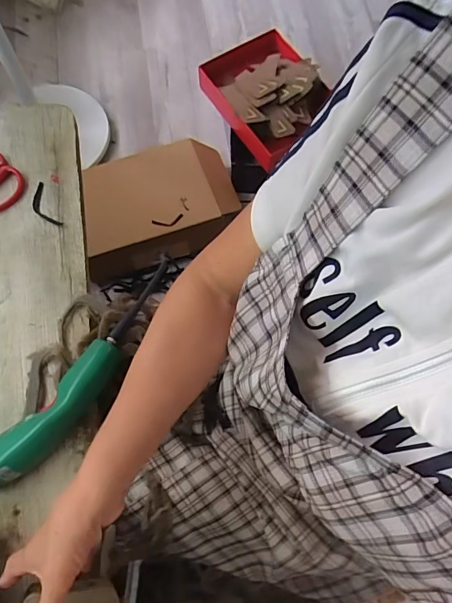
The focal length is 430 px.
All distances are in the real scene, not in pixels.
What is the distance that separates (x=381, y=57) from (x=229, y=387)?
1.242ft

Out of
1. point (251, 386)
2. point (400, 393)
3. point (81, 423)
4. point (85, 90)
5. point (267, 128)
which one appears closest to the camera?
point (400, 393)

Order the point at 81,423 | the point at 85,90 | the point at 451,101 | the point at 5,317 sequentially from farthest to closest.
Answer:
the point at 85,90 → the point at 5,317 → the point at 81,423 → the point at 451,101

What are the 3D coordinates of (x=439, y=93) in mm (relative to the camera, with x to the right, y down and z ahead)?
(107, -103, 224)

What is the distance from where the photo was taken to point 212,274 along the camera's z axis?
1.263 feet

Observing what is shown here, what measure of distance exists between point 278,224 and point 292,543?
13.20 inches

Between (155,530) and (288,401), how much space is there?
0.324 m

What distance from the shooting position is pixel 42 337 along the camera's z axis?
1.741 ft

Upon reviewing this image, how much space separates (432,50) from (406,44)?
1.7 centimetres

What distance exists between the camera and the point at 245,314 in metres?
0.346

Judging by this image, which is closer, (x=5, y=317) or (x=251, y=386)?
(x=251, y=386)

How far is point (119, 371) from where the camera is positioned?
0.505 m

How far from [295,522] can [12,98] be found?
4.454 feet

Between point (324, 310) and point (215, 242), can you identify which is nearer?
point (324, 310)

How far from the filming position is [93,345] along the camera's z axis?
19.54 inches

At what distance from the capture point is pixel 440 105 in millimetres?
225

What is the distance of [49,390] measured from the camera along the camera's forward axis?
50.5 cm

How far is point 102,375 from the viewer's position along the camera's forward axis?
1.604 feet

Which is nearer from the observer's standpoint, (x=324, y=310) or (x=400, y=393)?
(x=400, y=393)

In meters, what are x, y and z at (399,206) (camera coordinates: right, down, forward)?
(0.094, -0.051, 0.240)

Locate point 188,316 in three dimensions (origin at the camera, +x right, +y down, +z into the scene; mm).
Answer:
(-33, 14, 383)

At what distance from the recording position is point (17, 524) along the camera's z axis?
0.451m

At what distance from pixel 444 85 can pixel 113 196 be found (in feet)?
3.239
